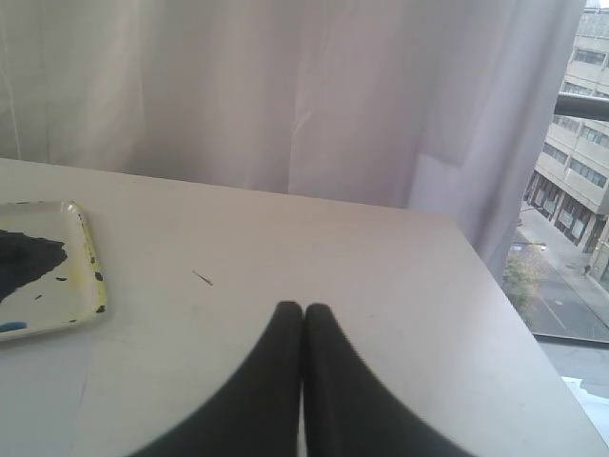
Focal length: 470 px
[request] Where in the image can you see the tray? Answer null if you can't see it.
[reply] x=88, y=285
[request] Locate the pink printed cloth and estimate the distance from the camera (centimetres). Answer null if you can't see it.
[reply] null
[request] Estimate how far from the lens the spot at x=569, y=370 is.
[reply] 152.0 centimeters.
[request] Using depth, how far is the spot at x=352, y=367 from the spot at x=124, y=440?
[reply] 30.2 centimeters.
